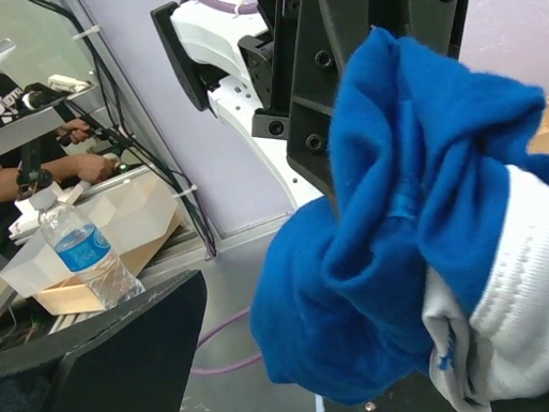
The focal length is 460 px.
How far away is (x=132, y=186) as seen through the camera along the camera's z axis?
33.93 inches

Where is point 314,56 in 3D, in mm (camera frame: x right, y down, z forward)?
(15, -54, 167)

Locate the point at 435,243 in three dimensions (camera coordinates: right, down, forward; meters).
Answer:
(0.029, 0.007, 0.079)

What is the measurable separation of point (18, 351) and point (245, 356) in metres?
0.48

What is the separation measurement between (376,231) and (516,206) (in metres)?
0.03

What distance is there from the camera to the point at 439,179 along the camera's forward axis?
0.266 feet

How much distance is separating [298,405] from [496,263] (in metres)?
0.43

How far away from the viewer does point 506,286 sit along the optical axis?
2.69 inches

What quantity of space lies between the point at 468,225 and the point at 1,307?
9.256ft

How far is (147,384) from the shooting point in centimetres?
10.9

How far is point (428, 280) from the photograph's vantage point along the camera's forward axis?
8.5 cm

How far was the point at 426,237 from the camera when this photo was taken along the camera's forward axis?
8.0 cm

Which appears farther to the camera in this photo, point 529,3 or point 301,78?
point 529,3

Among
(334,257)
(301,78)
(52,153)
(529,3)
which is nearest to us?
(334,257)

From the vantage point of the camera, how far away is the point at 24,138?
70.6 centimetres

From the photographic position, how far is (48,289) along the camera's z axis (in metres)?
0.81

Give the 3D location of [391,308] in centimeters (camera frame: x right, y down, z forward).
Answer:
(2.4, 2.1, 9.1)

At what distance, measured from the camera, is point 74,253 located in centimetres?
67.8

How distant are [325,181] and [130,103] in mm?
615

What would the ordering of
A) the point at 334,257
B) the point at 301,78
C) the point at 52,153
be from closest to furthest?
the point at 334,257 → the point at 301,78 → the point at 52,153

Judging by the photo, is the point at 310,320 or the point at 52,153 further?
the point at 52,153

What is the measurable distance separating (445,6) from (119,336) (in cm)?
12.8

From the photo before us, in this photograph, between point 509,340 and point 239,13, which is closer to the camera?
point 509,340
